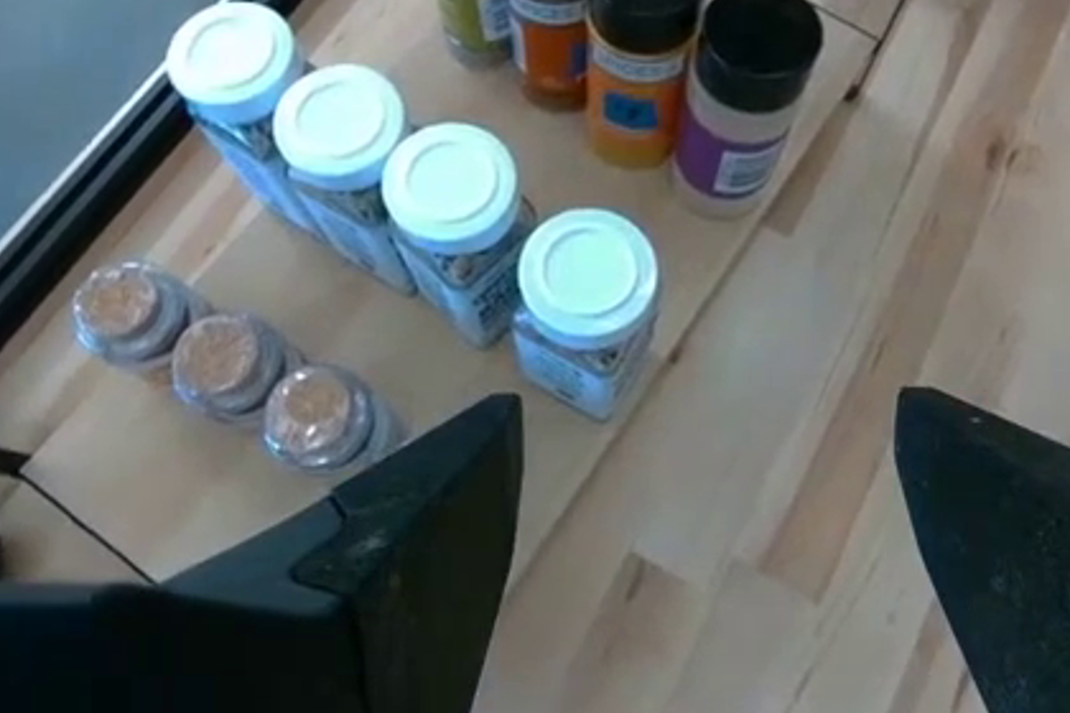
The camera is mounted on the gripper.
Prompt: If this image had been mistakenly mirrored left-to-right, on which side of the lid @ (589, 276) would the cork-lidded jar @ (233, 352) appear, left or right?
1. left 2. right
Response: 2

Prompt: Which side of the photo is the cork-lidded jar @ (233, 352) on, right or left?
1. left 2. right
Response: 1

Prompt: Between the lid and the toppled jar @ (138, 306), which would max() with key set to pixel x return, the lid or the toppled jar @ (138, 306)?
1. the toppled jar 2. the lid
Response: 2

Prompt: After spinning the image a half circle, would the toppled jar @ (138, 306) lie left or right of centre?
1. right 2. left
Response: 1

